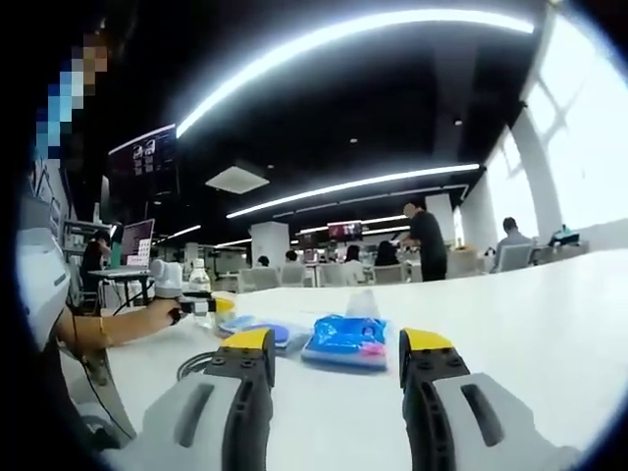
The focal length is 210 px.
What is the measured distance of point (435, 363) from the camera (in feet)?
0.213

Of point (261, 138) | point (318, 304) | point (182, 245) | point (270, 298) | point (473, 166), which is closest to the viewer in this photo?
point (318, 304)

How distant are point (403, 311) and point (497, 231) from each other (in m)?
4.011

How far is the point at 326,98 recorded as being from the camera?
2.298 m

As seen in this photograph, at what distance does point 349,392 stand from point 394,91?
9.919 feet

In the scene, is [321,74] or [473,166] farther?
[473,166]

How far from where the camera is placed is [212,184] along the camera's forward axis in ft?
11.425

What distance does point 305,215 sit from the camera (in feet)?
17.980

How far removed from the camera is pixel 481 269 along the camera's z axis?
98.82 inches

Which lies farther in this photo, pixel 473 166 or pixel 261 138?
pixel 473 166

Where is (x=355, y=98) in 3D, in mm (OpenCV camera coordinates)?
(283, -1870, 2324)

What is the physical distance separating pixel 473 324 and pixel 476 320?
0.027 m

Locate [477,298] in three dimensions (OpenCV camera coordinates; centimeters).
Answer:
(42.8, 18.2, 49.8)

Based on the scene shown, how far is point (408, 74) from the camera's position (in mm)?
1854

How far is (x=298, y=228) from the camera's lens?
542.9cm

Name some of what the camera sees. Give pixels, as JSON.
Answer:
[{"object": "table", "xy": [530, 324]}]

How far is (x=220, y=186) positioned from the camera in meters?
3.610

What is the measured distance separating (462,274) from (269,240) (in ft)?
14.087
